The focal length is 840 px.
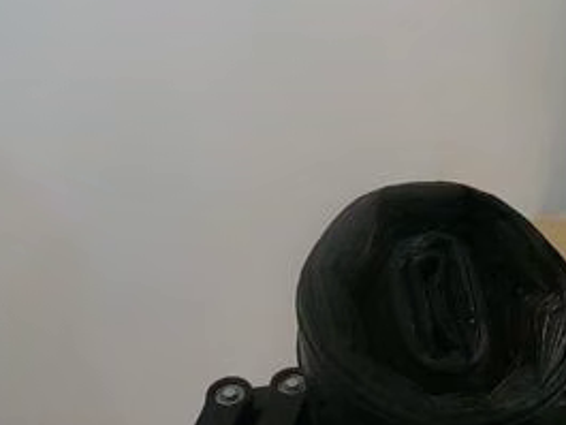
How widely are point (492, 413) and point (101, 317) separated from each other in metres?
0.17

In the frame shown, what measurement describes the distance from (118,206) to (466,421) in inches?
6.66

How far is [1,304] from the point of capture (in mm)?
228

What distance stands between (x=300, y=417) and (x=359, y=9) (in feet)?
0.96

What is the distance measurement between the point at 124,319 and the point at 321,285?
15.3 cm

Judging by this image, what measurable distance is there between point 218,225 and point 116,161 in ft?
0.22

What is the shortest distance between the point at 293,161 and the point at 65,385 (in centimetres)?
15.3

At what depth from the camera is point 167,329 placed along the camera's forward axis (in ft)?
0.98

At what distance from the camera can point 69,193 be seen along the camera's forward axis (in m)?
0.25

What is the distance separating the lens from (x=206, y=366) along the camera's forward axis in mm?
324

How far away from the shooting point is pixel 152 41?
275mm

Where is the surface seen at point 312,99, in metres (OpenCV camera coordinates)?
(0.014, -0.050, 0.378)

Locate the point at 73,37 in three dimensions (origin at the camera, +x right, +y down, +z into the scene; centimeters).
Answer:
(-5.7, -4.8, 24.2)

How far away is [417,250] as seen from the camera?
137 mm

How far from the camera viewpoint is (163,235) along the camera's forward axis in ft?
0.95

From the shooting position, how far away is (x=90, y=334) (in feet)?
0.86

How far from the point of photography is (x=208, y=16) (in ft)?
0.99

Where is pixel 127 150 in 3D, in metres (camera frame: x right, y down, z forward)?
(-0.047, -0.019, 0.268)
